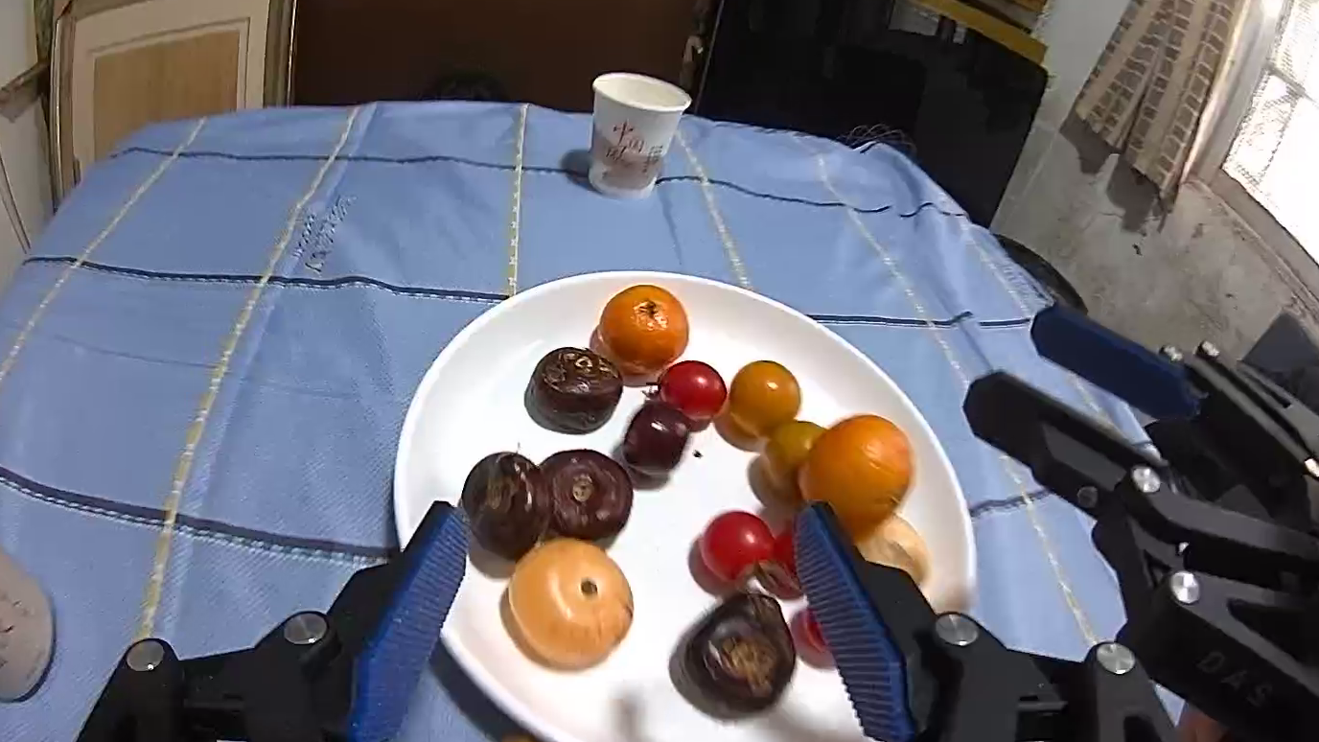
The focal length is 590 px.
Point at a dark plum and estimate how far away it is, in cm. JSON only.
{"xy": [656, 435], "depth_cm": 24.4}
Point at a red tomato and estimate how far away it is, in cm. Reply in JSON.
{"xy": [694, 390], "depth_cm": 26.6}
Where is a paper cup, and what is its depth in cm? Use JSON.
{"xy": [636, 136], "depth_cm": 40.3}
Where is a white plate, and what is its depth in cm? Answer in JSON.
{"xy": [448, 424], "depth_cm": 23.0}
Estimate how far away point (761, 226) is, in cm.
45.8
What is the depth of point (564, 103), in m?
1.160
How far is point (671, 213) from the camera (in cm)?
44.2
